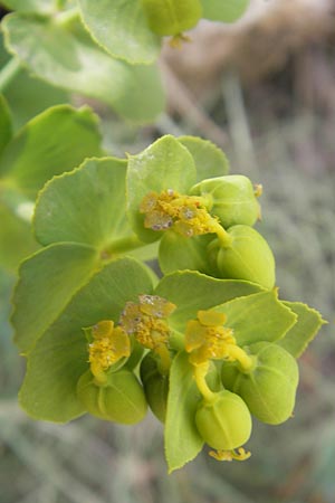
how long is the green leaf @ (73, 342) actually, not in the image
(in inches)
0.5
